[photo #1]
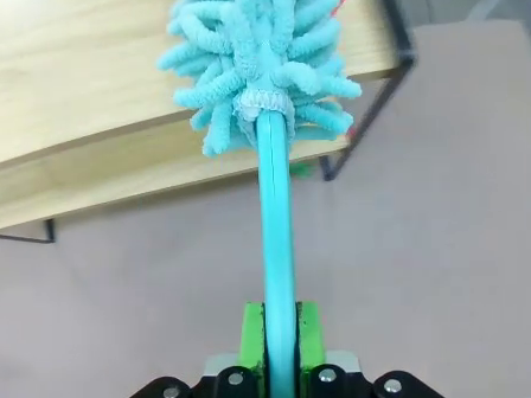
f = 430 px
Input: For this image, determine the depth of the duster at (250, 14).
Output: The distance from the camera to the duster at (250, 14) is 14.1 cm.
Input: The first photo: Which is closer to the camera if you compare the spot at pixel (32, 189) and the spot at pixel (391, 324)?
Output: Depth-wise, of the spot at pixel (32, 189) and the spot at pixel (391, 324), the nearer is the spot at pixel (32, 189).
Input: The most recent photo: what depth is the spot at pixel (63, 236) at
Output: The camera depth at the spot at pixel (63, 236) is 55.9 cm.
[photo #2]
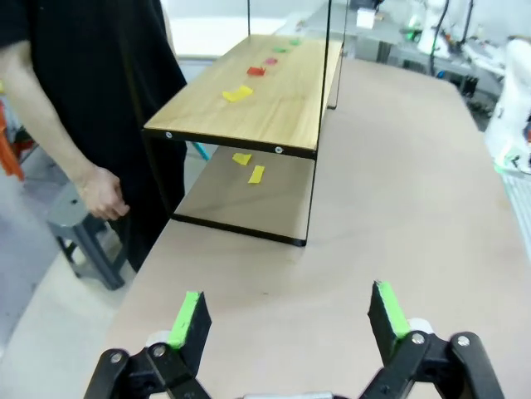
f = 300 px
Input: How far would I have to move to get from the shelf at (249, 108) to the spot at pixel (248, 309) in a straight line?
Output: The real-world distance between the shelf at (249, 108) and the spot at pixel (248, 309) is approximately 23.5 cm.
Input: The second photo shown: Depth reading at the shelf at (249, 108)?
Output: The shelf at (249, 108) lies at roughly 33.9 cm from the camera.
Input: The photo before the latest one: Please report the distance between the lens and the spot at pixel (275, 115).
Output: Measured from the camera, the spot at pixel (275, 115) is 14.0 cm away.
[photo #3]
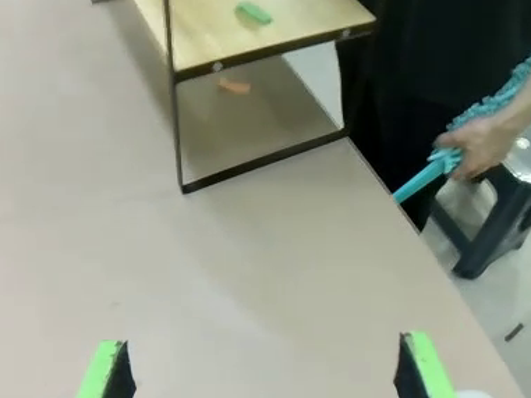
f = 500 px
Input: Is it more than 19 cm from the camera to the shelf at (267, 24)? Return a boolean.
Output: true
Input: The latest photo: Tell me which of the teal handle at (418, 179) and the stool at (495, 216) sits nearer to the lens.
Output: Of the teal handle at (418, 179) and the stool at (495, 216), the shallower in depth is the teal handle.
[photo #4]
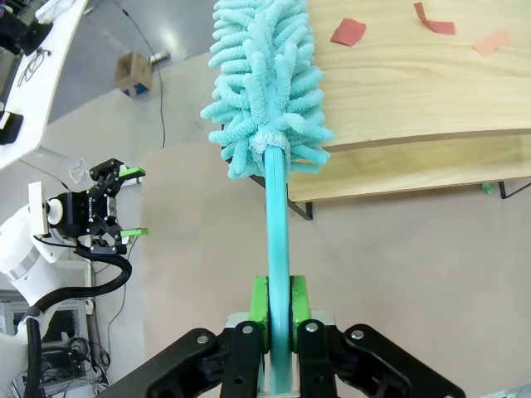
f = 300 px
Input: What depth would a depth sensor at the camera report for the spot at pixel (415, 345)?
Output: The spot at pixel (415, 345) appears at a camera distance of 46.0 cm.
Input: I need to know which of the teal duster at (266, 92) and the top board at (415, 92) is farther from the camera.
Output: From the camera's viewpoint, the farther of the teal duster at (266, 92) and the top board at (415, 92) is the top board.
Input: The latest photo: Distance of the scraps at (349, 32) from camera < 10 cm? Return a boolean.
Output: false
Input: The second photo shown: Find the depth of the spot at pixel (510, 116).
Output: The z-distance from the camera to the spot at pixel (510, 116) is 65.2 cm.
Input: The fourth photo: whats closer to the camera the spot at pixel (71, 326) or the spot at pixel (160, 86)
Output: Between the spot at pixel (71, 326) and the spot at pixel (160, 86), the one closer to the camera is the spot at pixel (71, 326).
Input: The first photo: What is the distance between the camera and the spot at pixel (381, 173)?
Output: Seen from the camera, the spot at pixel (381, 173) lies at a depth of 56.5 cm.
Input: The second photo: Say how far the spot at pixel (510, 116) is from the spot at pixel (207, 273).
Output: The spot at pixel (510, 116) and the spot at pixel (207, 273) sit about 91.6 cm from each other.
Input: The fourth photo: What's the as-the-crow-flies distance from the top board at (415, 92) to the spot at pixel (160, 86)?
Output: Taking depth into account, the top board at (415, 92) and the spot at pixel (160, 86) are 206.6 cm apart.
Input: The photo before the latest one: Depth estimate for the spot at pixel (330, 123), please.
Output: The estimated depth of the spot at pixel (330, 123) from the camera is 58.8 cm.
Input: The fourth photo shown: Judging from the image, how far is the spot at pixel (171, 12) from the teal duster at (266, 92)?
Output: Measured point to point, the spot at pixel (171, 12) and the teal duster at (266, 92) are 262.8 cm apart.
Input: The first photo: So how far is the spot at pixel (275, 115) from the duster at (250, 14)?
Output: The straight-line distance between the spot at pixel (275, 115) and the duster at (250, 14) is 3.8 cm.
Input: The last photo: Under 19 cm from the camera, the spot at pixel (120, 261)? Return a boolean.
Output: false
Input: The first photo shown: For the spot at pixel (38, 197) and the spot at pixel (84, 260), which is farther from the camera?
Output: Comparing the spot at pixel (38, 197) with the spot at pixel (84, 260), the object at greater depth is the spot at pixel (84, 260).
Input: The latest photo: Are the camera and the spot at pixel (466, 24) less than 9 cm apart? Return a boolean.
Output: false
